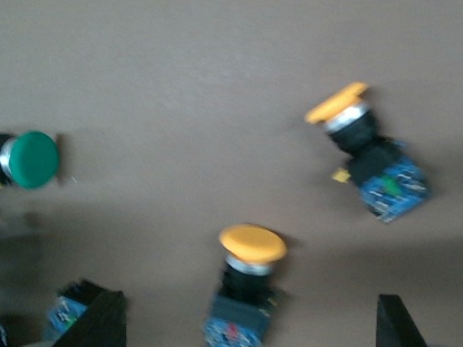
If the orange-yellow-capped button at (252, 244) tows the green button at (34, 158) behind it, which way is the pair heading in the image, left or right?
Right.
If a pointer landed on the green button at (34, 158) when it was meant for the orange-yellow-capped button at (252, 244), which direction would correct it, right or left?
Right.
